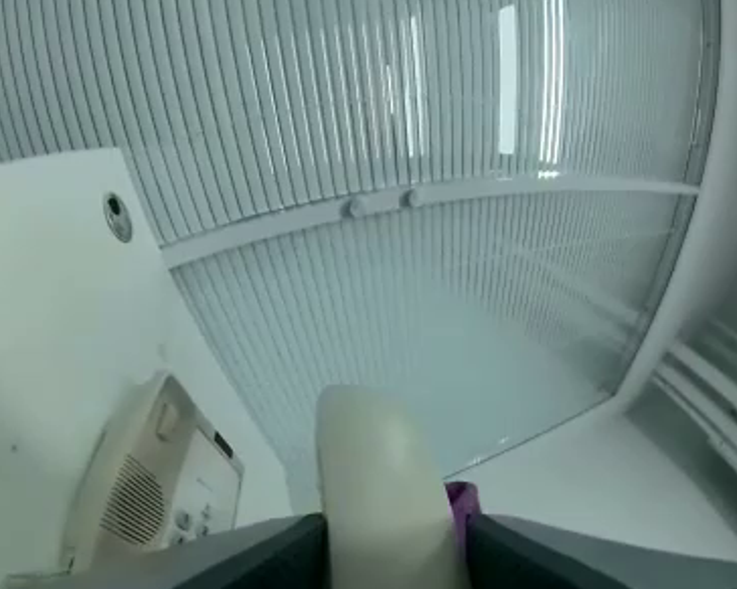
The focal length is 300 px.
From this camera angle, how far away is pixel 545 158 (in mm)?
610

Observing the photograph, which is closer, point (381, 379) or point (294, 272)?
point (294, 272)

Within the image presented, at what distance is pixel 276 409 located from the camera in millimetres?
696

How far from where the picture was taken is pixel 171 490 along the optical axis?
188mm

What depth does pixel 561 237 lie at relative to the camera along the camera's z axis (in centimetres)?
71.9

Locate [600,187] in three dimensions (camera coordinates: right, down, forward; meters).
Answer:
(0.576, -0.306, 0.664)

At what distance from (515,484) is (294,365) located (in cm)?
105.4

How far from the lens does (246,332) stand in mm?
600

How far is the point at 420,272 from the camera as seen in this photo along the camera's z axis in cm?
65.5

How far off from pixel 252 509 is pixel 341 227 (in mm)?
551

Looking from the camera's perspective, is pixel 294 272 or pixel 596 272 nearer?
pixel 294 272

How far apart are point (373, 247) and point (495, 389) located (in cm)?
64.1

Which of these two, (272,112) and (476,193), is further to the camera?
(476,193)

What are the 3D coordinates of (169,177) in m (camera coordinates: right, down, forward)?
(-0.313, -0.196, 0.453)

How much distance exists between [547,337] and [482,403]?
0.309 m

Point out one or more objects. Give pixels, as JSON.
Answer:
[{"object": "cream plastic telephone handset", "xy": [369, 460]}]

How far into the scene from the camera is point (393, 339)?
707mm

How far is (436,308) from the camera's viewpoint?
70.5cm
